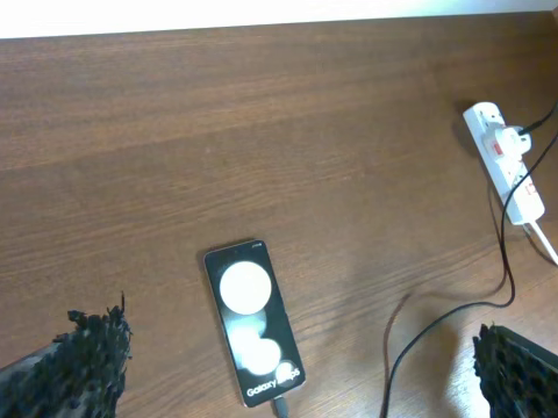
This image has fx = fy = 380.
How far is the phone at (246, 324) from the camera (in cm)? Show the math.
Physical size ≈ 6.8 cm
Opposite edges: (223, 331), (284, 314)
Apparent size = √((284 - 223)² + (331 - 314)²) = 63 px
Depth = focal length · physical size / apparent size = 380 · 6.8 / 63 = 41.0 cm
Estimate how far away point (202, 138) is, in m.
0.450
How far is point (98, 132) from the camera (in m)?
0.407
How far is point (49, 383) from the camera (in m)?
0.068
